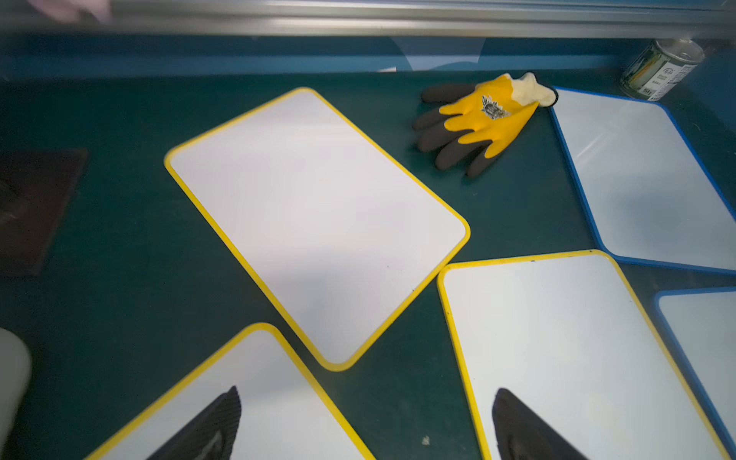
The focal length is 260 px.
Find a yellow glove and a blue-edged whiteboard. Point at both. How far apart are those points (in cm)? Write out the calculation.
Yellow glove: at (487, 119), depth ≈ 33.1 cm
Blue-edged whiteboard: at (660, 214), depth ≈ 31.9 cm
Offset across the image ≈ 24.0 cm
Depth offset = 33.1 - 31.9 = 1.2 cm
Distance = √(offset across the image² + depth offset²) = √(24.0² + 1.2²) = 24.0 cm
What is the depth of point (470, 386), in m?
0.221
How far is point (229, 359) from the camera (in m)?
0.216
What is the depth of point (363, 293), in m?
0.247
